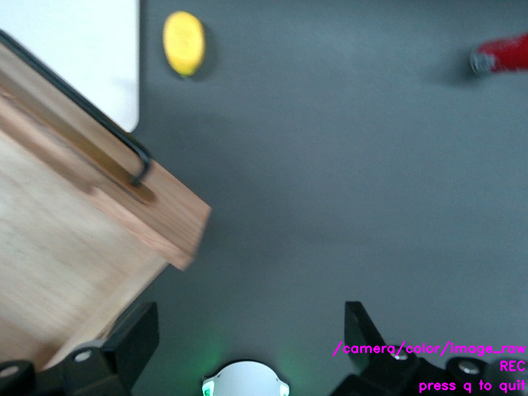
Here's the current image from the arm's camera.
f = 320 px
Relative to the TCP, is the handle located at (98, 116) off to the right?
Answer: no
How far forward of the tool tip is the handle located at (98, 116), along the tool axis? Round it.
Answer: About 11 cm, forward only.
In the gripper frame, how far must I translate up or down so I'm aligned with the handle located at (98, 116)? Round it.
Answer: 10 cm up.
